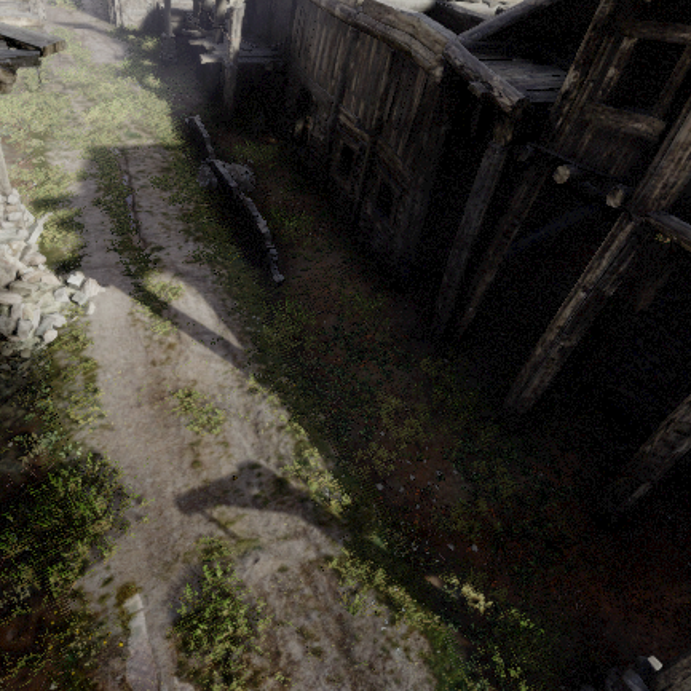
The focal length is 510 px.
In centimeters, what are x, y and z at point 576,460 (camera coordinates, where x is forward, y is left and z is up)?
(1080, -450, -220)

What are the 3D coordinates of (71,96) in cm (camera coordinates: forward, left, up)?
(1778, 1049, 949)

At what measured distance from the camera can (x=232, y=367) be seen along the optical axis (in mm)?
10607

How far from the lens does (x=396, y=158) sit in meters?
12.6

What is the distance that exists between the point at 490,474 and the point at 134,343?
7564 millimetres

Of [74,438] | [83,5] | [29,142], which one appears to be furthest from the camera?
[83,5]

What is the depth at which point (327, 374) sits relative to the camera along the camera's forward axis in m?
11.2

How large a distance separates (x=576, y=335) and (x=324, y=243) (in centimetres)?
730

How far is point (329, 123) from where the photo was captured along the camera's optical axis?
15.3 meters

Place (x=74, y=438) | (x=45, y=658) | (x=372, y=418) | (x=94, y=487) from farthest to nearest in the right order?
(x=372, y=418) > (x=74, y=438) > (x=94, y=487) > (x=45, y=658)

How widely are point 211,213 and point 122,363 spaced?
630 cm

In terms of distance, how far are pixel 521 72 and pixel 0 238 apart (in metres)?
12.2

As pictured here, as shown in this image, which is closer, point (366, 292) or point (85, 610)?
point (85, 610)

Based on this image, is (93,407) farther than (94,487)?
Yes

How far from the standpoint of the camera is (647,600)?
29.8 ft

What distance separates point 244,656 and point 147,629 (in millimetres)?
1369

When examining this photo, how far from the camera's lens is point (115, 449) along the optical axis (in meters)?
8.86

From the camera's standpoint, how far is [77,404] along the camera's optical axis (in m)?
9.31

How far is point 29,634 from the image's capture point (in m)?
6.94

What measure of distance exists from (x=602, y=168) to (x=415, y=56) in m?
5.28

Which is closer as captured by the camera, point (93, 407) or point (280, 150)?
point (93, 407)

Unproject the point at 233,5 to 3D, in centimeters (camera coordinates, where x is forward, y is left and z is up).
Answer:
(1590, 379, 1149)

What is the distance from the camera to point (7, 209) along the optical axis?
1147 cm
